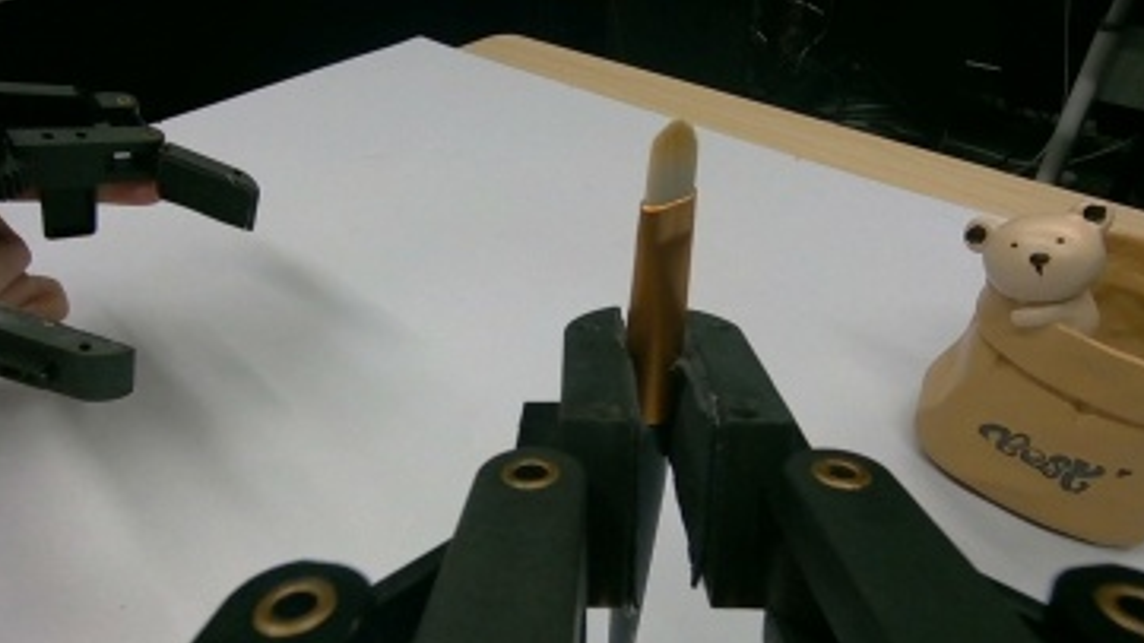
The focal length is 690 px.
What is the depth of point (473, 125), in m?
0.49
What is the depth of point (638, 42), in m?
1.64
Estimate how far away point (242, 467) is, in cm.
26.5
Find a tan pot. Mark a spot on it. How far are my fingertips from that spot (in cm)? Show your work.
Where the fingertips would meet: at (642, 378), depth ≈ 11.2 cm
Tan pot: at (1088, 422), depth ≈ 19.2 cm
Ahead = object depth - fingertip depth = 19.2 - 11.2 = 8.0 cm
Right of the fingertips ≈ 13.3 cm
Down from the fingertips ≈ 1.9 cm
Distance = sqrt(ahead^2 + right^2 + down^2) = sqrt(8.0^2 + 13.3^2 + 1.9^2) = 15.6 cm
